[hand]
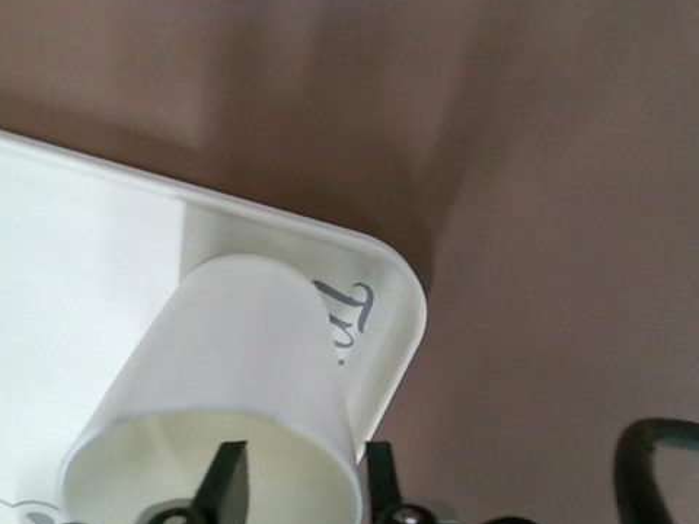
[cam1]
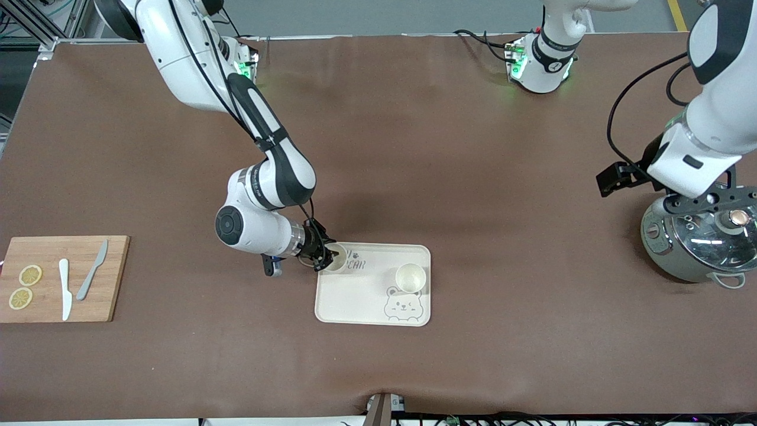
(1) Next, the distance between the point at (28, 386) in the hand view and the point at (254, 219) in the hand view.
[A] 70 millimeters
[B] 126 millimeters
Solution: [B] 126 millimeters
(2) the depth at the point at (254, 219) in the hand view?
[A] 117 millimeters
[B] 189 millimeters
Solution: [B] 189 millimeters
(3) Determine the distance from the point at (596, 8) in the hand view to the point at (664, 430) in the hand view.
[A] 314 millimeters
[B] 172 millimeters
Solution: [B] 172 millimeters
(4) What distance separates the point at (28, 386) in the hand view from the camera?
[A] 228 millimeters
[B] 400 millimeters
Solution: [A] 228 millimeters
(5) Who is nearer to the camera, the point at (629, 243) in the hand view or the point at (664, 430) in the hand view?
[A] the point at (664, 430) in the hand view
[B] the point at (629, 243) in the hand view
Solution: [B] the point at (629, 243) in the hand view
